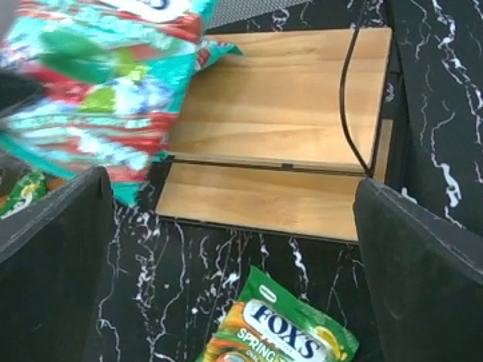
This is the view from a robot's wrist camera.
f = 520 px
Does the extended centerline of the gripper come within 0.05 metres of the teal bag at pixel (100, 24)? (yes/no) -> no
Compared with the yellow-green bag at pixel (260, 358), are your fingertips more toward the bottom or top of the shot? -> top
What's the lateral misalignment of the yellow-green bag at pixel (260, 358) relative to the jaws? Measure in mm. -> right: 30 millimetres
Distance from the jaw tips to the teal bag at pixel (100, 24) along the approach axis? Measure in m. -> 0.173 metres
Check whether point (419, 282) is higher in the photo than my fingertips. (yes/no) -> no
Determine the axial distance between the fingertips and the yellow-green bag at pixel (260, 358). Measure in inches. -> 2.7 inches
